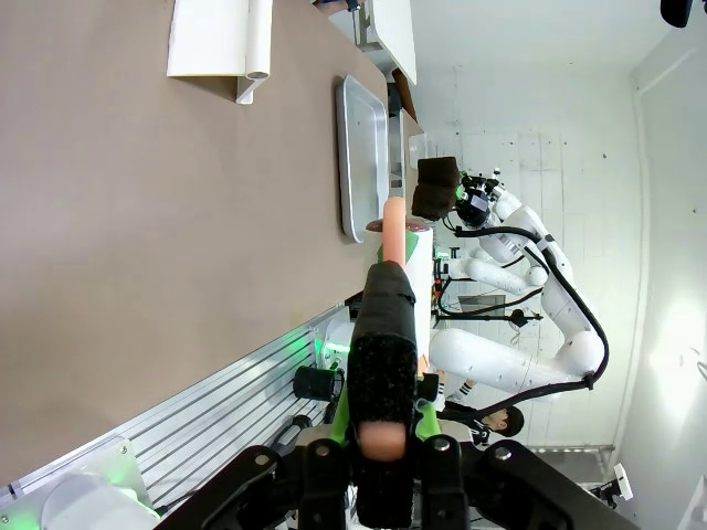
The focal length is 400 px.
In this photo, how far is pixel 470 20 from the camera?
2.484 m

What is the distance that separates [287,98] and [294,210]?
0.183 metres

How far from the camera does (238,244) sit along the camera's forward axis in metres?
0.494

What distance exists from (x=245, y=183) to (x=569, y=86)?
141.19 inches

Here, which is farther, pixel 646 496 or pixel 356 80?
pixel 646 496

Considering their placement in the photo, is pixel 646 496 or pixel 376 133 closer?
pixel 376 133

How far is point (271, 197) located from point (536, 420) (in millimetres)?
4114

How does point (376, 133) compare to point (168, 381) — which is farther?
point (376, 133)

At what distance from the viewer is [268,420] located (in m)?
0.809

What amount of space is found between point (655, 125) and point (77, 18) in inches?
147.14

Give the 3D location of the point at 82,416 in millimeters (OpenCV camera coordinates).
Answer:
(-234, 126, 272)

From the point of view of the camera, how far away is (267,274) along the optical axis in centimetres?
56.2

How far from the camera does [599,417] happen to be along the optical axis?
3.464 meters

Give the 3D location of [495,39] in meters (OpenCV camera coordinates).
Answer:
(1.135, -1.861, 2.697)

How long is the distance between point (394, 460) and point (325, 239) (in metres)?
0.657

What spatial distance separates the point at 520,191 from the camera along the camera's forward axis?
11.080ft

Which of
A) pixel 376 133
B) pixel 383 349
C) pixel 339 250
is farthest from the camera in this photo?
pixel 376 133

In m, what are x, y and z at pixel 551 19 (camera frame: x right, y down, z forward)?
(1.424, -1.813, 2.224)

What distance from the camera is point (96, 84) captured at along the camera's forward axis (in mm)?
275

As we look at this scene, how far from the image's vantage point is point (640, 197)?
2941 millimetres

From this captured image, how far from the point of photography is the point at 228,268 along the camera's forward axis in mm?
476

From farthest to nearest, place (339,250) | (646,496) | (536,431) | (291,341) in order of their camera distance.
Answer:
(536,431)
(646,496)
(291,341)
(339,250)

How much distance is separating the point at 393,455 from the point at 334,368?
0.949 m
